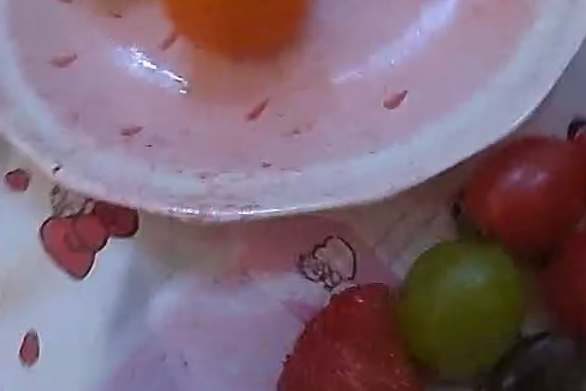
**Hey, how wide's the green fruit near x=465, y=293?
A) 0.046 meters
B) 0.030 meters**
B

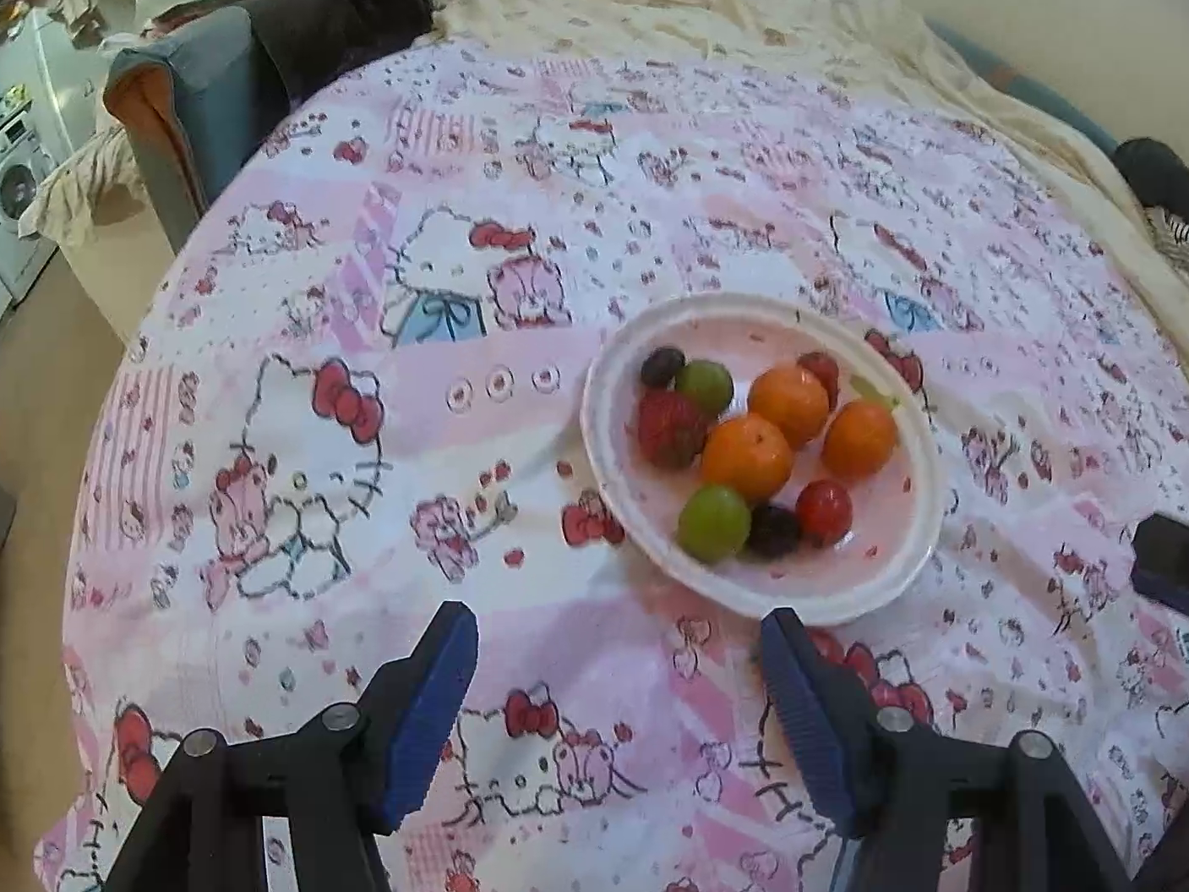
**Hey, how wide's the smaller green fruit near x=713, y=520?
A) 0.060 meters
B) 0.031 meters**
B

